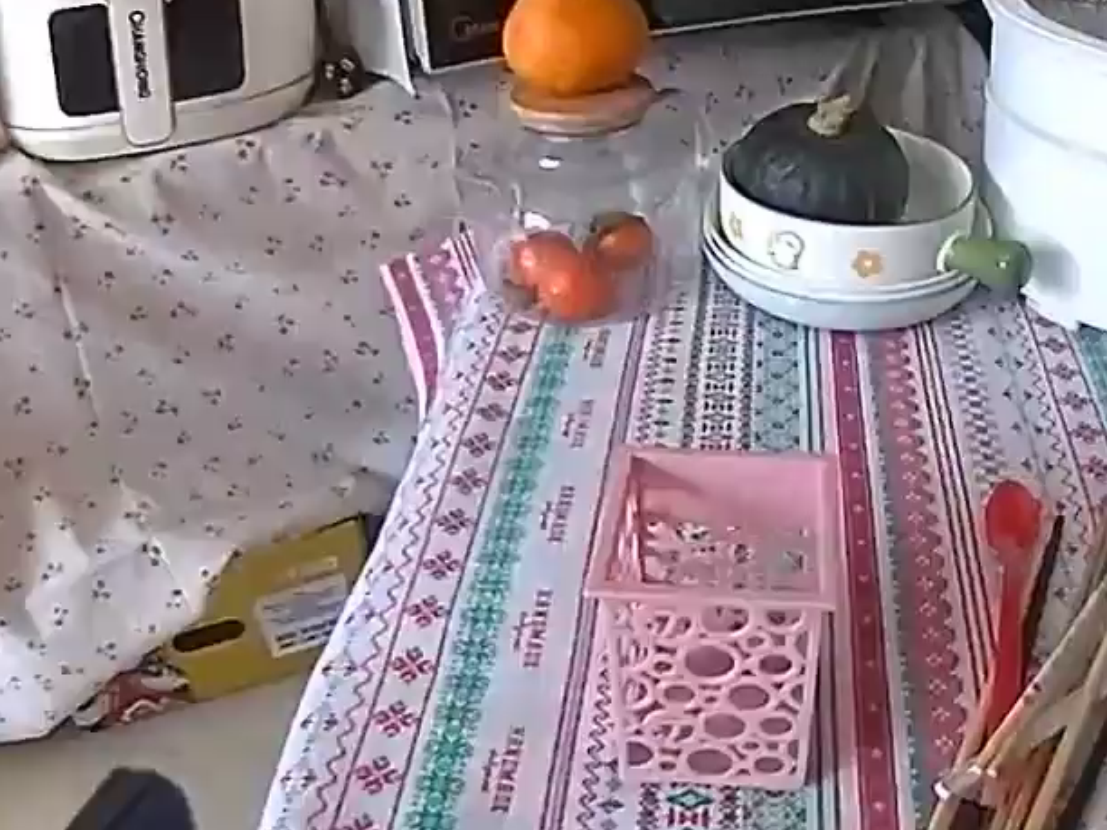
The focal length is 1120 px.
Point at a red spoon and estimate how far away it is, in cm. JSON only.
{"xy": [1012, 516], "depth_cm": 49.1}
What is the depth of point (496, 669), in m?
0.435
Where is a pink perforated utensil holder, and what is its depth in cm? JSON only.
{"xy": [720, 680], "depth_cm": 35.4}
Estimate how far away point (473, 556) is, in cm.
48.3
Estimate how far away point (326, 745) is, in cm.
40.2
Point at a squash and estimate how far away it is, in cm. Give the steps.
Pixel: (831, 165)
Opposite edges: (726, 160), (907, 160)
Size in the image = 907 - 726 = 181 px
Actual size: about 10.2 cm
Depth = focal length * actual size / size in the image = 1120 * 10.2 / 181 = 63.1 cm
